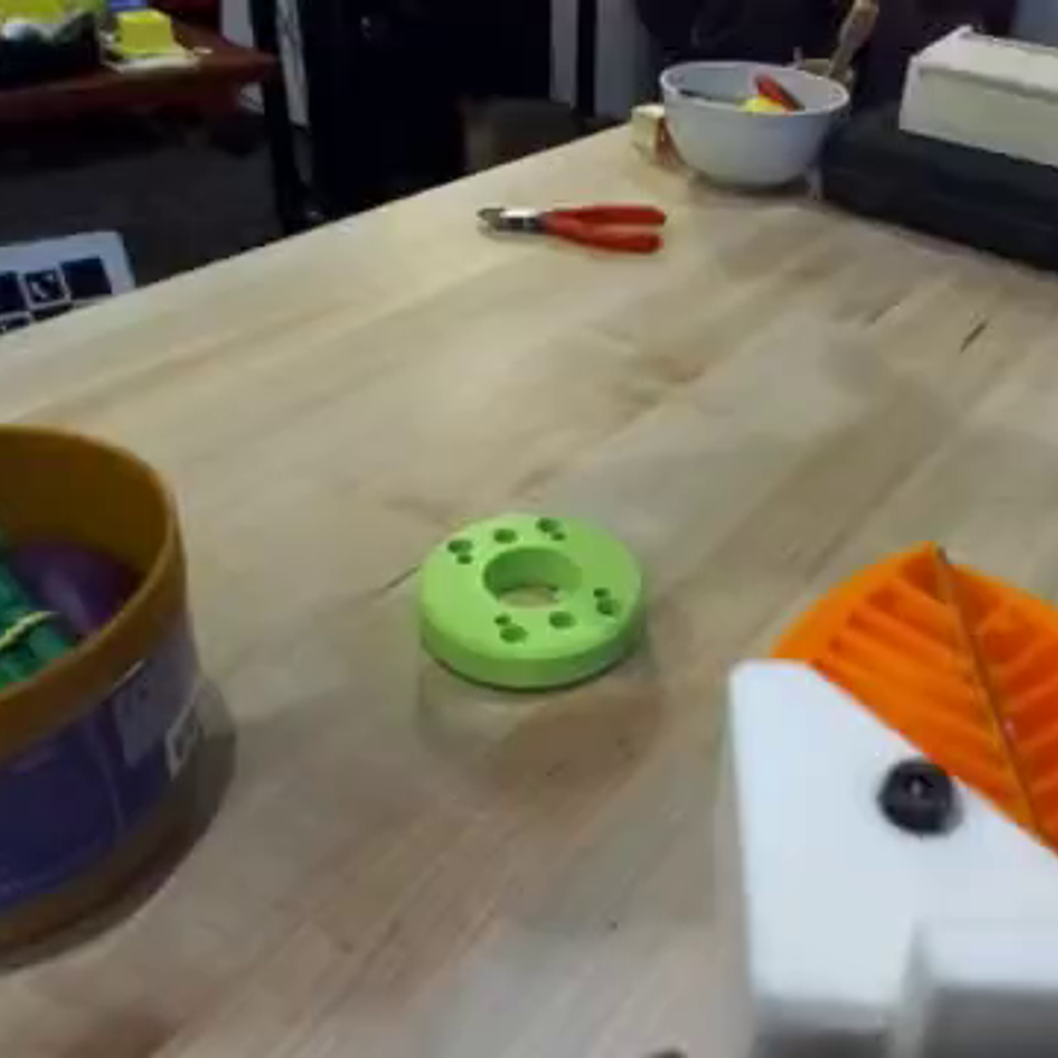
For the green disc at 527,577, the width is 8.2 cm.
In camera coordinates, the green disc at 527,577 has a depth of 43.3 cm.
